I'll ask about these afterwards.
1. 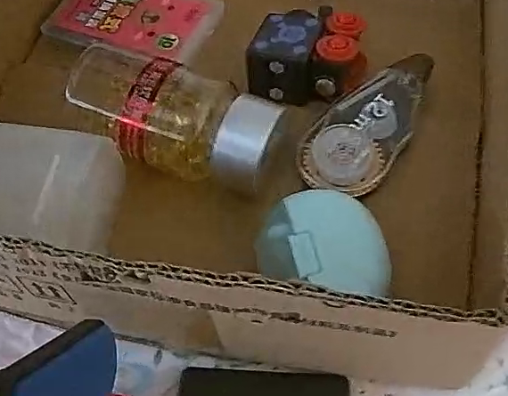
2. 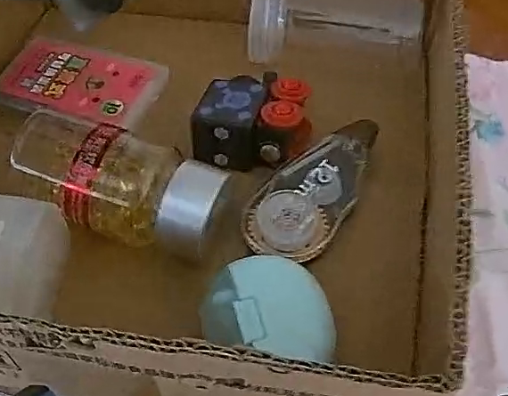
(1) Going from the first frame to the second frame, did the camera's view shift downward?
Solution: No
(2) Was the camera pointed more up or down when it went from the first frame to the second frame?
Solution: Up
